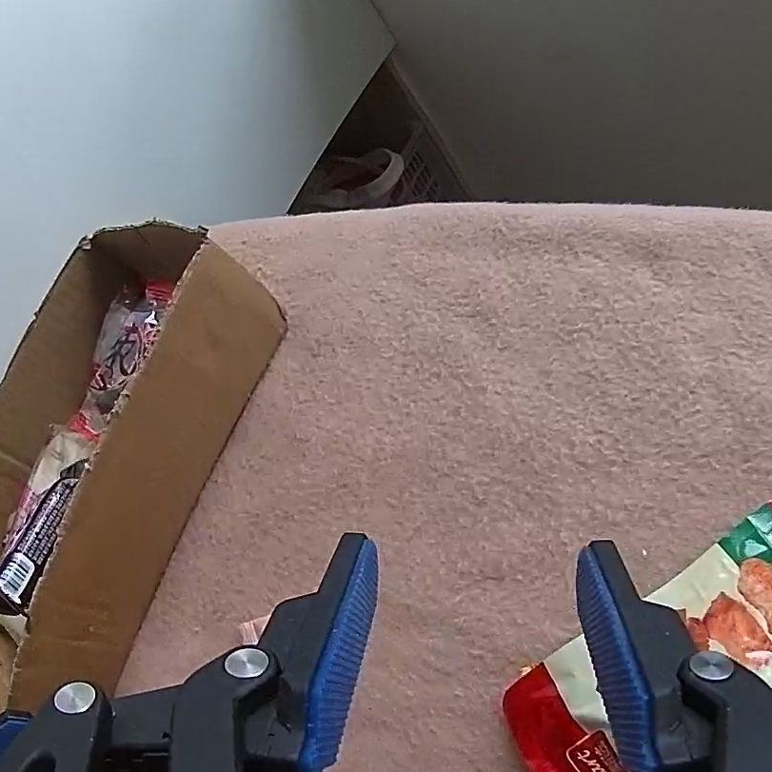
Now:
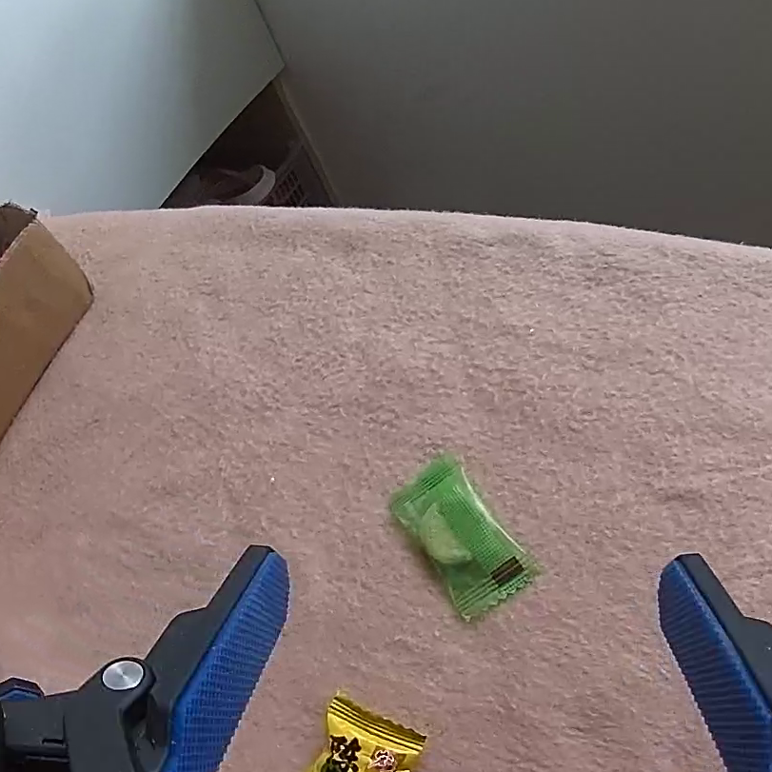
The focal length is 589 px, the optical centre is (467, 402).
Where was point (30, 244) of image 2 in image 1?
[207, 269]
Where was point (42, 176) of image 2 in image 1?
[158, 186]
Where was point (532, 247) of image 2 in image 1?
out of view
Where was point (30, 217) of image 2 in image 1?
[199, 237]
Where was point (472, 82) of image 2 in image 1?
[609, 45]
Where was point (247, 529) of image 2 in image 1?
hidden
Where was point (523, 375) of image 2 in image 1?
out of view
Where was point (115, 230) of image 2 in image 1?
[292, 241]
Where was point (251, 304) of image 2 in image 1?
[541, 328]
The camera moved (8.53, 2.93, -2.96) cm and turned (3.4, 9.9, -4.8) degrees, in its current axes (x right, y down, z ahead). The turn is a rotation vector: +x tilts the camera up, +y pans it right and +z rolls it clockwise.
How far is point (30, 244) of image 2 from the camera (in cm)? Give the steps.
In image 1: (207, 269)
Lens distortion: too large to triangulate
Estimated depth ≈ 23.1 cm
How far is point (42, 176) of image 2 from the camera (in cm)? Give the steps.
In image 1: (158, 186)
Lens distortion: too large to triangulate
Estimated depth ≈ 42.0 cm
